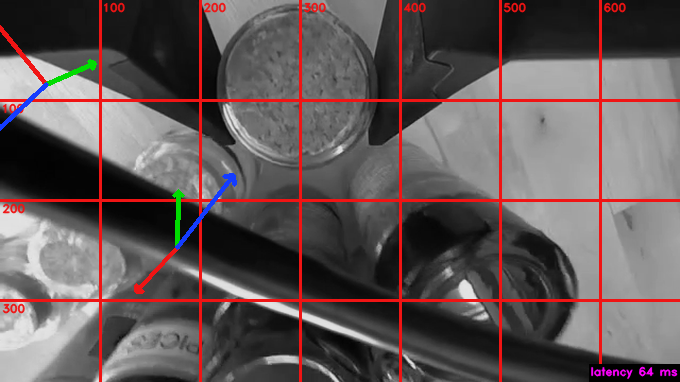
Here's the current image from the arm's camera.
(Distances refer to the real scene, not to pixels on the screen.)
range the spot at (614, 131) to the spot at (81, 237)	29.3 cm.
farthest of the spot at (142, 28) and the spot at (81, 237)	The spot at (81, 237).
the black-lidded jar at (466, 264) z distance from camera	7.4 cm.
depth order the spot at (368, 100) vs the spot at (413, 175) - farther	The spot at (413, 175).
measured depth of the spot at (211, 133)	9.5 cm.
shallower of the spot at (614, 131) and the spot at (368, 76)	The spot at (368, 76).
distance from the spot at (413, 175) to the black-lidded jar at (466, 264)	4.3 cm.
